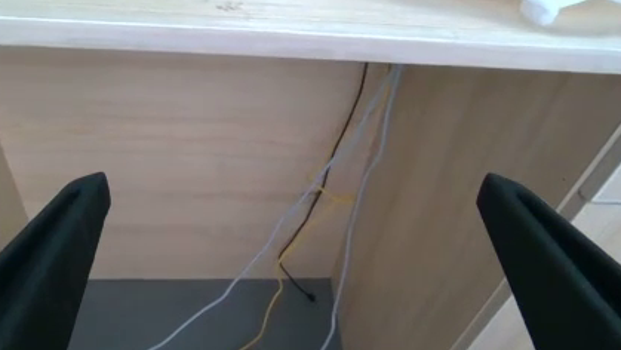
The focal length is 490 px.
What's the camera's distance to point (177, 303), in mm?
Roughly 1196 mm
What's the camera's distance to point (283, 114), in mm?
Roughly 946 mm
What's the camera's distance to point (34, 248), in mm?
Roughly 96 mm
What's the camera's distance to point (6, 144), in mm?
Roughly 899 mm
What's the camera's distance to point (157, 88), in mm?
Roughly 869 mm
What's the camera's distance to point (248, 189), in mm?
Roughly 1061 mm
